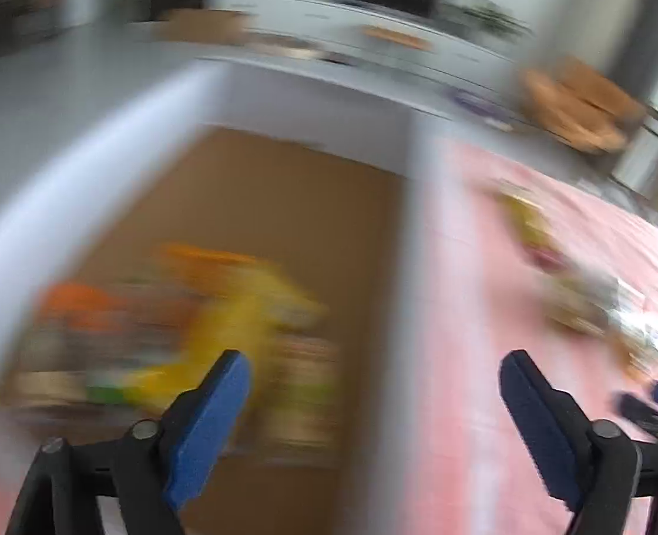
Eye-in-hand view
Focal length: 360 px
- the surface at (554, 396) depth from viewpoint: 7 centimetres
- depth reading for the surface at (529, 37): 212 centimetres
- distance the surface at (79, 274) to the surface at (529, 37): 314 centimetres
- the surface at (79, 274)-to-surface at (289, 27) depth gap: 207 centimetres
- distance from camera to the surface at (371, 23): 222 centimetres
